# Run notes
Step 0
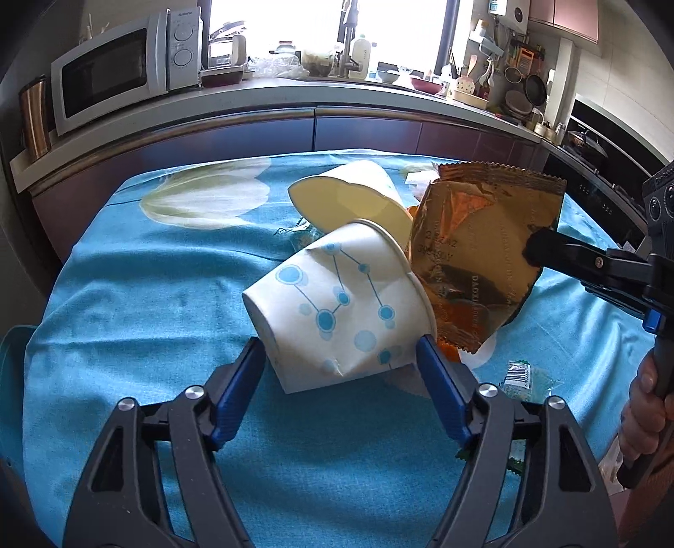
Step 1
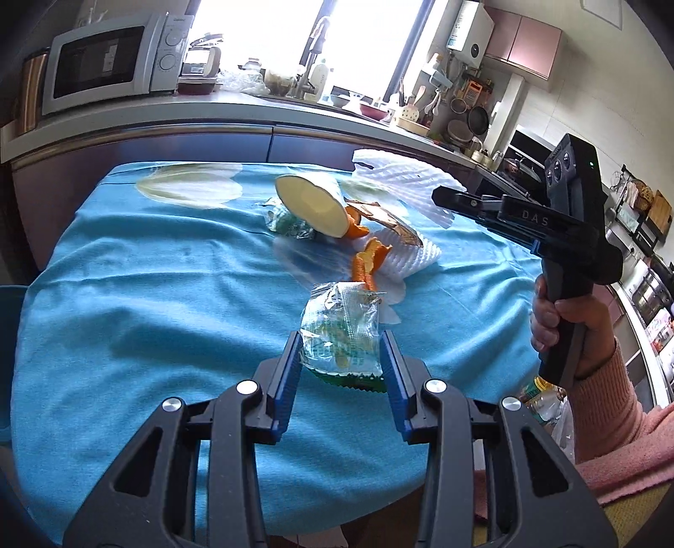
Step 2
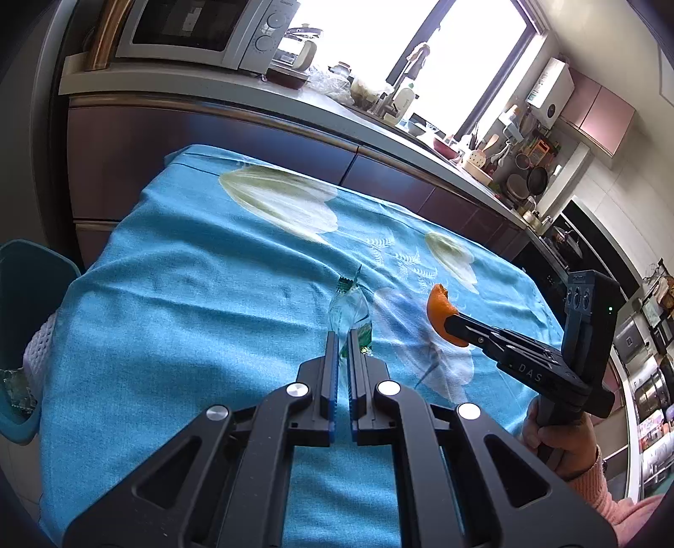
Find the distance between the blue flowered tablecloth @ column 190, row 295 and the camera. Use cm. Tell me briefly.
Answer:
Maybe 16.2 centimetres.
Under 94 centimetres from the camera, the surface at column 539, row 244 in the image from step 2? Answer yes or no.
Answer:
no
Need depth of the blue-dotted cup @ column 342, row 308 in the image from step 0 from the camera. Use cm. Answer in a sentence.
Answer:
I'd say 10.7 centimetres.
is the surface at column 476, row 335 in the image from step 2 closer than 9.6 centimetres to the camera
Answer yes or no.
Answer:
no
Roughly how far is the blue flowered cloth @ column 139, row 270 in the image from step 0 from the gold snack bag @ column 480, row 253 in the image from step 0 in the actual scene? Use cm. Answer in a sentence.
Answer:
It comes to 23.1 centimetres.
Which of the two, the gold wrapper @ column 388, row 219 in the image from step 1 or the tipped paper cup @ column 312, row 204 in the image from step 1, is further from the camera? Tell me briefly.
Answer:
the gold wrapper
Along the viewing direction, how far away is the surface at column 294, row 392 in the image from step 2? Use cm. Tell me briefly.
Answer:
Roughly 7.7 centimetres from the viewpoint.
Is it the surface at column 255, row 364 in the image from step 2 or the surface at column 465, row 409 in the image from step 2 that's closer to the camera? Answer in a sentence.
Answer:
I'd say the surface at column 465, row 409 in the image from step 2.
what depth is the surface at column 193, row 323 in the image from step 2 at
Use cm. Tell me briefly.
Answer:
15.0 centimetres or so.
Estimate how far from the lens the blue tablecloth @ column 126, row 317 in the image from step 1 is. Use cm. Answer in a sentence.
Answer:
That's 12.9 centimetres.
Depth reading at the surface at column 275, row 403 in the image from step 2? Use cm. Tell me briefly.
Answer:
Roughly 7.1 centimetres from the viewpoint.
